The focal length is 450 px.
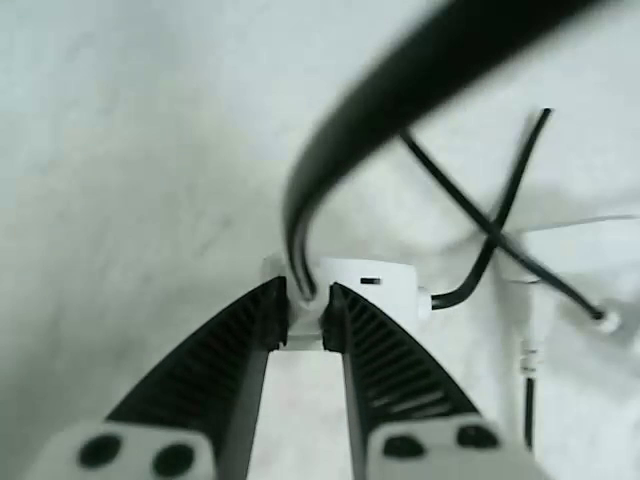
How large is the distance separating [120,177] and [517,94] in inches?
7.49

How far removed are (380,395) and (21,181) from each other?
183 millimetres

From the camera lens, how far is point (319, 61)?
0.710 ft

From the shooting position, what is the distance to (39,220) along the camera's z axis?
7.60 inches

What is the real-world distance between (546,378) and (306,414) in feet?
0.345

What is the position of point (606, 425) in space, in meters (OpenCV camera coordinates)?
(0.127, 0.083, 0.197)

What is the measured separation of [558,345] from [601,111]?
0.118 m

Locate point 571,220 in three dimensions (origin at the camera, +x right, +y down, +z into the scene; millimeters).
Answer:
(120, -6, 214)

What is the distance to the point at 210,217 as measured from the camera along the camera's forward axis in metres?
0.198

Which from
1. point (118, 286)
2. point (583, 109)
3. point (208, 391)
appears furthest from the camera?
point (583, 109)

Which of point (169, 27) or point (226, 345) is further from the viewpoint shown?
point (169, 27)

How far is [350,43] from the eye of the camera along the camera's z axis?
8.65 inches

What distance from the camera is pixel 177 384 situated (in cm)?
9.3

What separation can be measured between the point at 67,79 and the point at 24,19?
0.127 ft

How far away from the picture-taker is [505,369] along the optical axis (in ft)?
0.647

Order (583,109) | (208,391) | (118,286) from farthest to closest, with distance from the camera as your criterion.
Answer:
(583,109)
(118,286)
(208,391)

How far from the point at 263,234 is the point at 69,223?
0.082 m

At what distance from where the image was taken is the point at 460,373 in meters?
0.195

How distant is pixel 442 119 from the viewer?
216mm

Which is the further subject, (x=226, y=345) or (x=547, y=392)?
(x=547, y=392)

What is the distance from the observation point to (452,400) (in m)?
0.088

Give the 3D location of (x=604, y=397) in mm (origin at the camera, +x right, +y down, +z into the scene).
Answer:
(127, 72, 199)

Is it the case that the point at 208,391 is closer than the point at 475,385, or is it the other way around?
the point at 208,391
